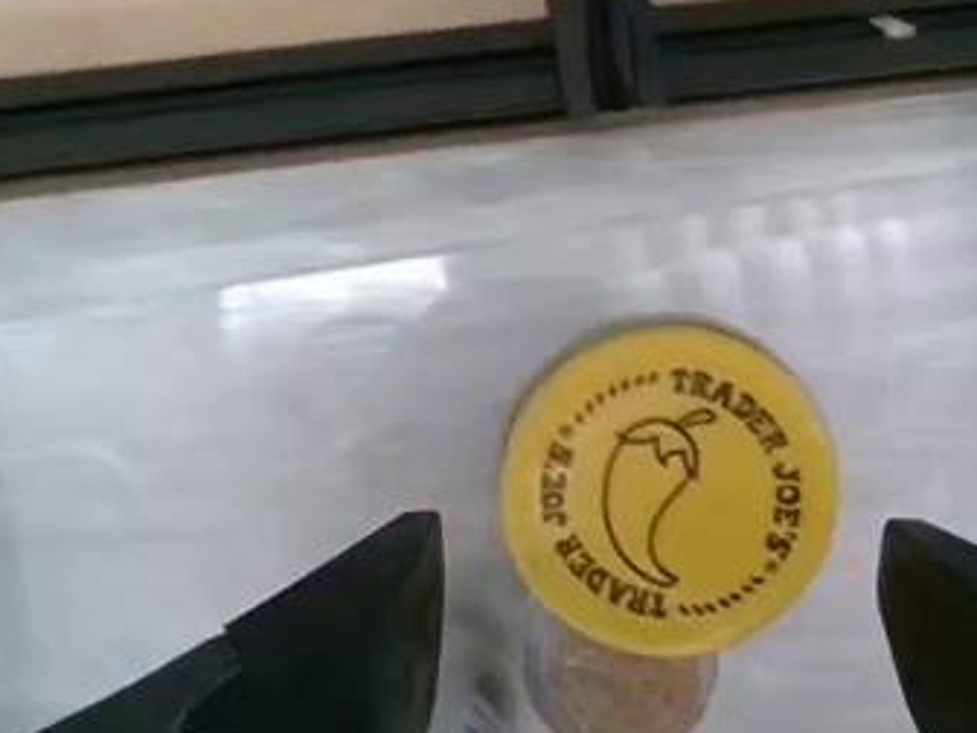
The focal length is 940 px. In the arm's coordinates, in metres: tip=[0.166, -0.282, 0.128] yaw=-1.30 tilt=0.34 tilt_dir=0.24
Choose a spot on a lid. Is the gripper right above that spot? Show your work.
Lid: pixel (667, 455)
Where the gripper would land: (655, 517)
Gap right in the picture ≈ 0.001 m
Gap up in the picture ≈ 0.009 m
Picture right, in the arm's axes = (cos(yaw), sin(yaw)) = (cos(-1.30), sin(-1.30)) = (0.267, -0.964)
Picture up, in the arm's axes = (-sin(yaw), cos(yaw)) = (0.964, 0.267)
Move = gap right × picture right + gap up × picture up = 0.001 × (0.267, -0.964) + 0.009 × (0.964, 0.267) = (0.009, 0.001) m
Goal = tip + move = (0.166, -0.282) + (0.009, 0.001) = (0.175, -0.281) m
Length of the move = √(0.009² + 0.001²) = 0.009 m
Lined up (within 0.02 m)? 0.009 < 0.02, so yes
